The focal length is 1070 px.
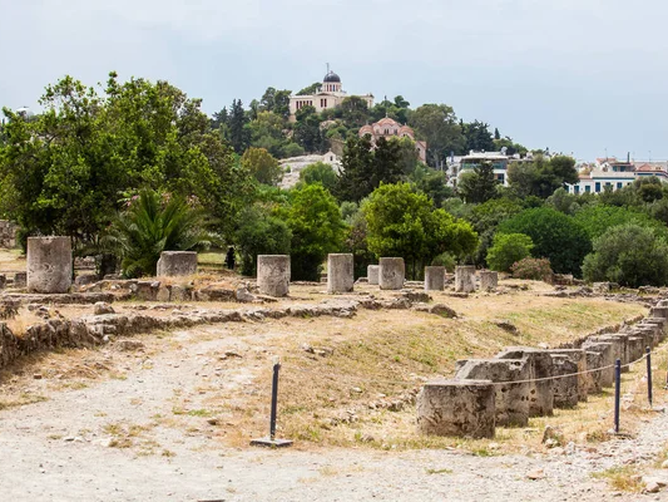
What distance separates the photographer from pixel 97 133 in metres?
36.6

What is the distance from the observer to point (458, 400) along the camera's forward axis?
13.5m

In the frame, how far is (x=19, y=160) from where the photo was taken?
1408 inches

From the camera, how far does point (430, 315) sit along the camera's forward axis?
1137 inches

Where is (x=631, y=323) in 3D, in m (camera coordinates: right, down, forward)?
(11.01, 2.67, 39.52)

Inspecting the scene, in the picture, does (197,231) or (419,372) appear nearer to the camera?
(419,372)

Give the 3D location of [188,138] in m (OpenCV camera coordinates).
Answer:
(-6.70, -5.17, 49.37)

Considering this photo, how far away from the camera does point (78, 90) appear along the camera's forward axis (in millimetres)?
37394

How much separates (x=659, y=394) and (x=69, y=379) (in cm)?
996

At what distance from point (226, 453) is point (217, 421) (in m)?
1.53

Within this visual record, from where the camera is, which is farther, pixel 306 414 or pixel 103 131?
pixel 103 131

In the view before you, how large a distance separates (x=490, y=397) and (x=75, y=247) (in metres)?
26.2

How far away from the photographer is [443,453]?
1217cm

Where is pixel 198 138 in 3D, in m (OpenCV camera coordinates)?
(-6.37, -5.28, 50.43)

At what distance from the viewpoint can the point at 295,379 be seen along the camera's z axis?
1651cm

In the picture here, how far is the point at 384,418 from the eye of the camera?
51.2ft

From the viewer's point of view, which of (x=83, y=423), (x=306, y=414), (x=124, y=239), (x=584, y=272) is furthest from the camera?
(x=584, y=272)

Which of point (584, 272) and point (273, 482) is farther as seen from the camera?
point (584, 272)

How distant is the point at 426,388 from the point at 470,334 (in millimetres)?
13497

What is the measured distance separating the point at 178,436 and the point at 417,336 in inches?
491

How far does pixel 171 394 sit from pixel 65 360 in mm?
1837

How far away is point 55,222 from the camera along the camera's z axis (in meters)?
36.4

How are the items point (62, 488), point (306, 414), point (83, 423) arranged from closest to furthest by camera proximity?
point (62, 488) → point (83, 423) → point (306, 414)
